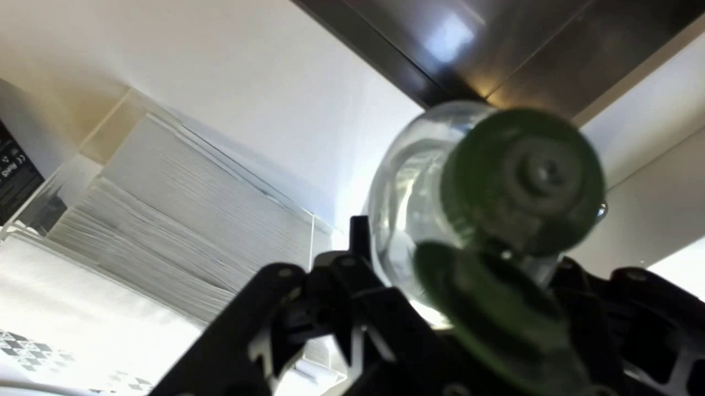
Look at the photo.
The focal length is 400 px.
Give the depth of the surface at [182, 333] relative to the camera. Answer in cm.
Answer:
Estimated at 28.5 centimeters.
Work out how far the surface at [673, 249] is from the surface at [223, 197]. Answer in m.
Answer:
0.425 meters or so.
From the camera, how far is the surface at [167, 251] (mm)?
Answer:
Depth: 307 millimeters.
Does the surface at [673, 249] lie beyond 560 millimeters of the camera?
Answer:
no
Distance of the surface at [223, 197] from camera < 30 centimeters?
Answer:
no
